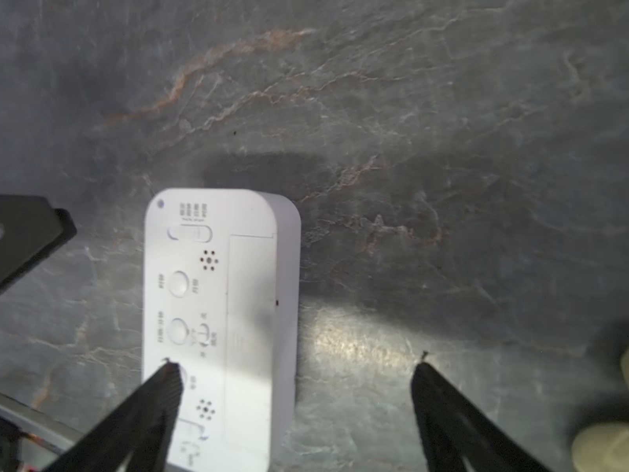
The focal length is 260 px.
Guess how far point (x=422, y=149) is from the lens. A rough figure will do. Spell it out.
Fifteen centimetres.
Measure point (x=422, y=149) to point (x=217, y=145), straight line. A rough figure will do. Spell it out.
Thirteen centimetres.
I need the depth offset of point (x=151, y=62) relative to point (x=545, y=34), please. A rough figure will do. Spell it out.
Four centimetres.
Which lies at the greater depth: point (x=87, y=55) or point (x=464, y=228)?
Point (x=87, y=55).
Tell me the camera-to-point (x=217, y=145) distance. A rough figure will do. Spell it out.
Seventeen centimetres.
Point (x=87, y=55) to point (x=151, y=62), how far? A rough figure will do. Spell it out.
Six centimetres.
